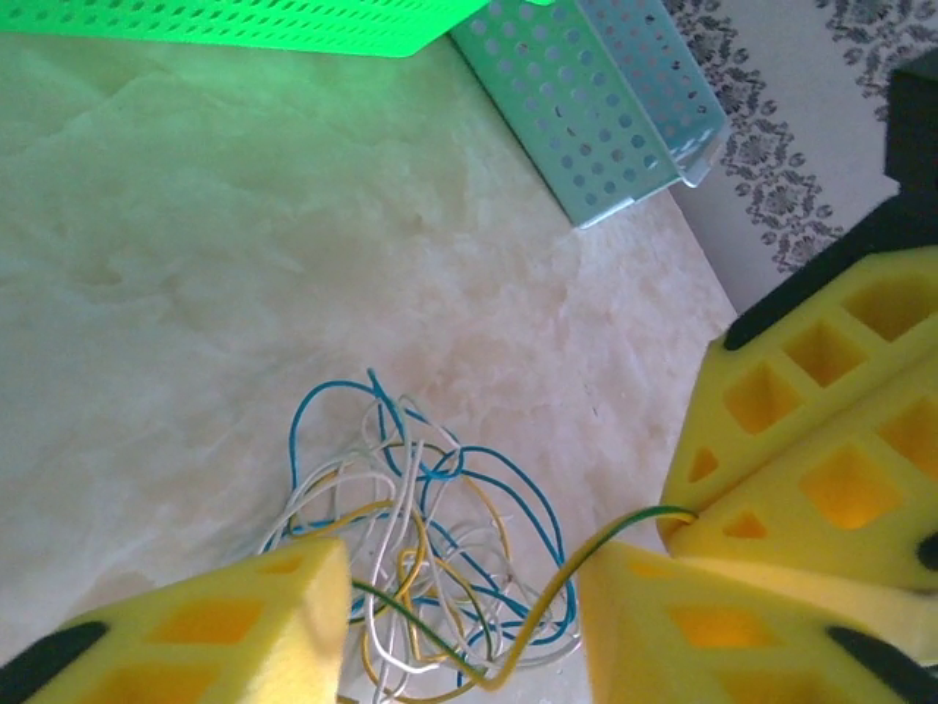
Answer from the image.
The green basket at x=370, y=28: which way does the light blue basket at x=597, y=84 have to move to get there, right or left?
left
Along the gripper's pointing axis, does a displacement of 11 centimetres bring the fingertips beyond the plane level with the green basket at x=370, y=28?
no
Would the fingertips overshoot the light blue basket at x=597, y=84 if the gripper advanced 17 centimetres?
no
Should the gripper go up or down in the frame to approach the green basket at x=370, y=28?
up
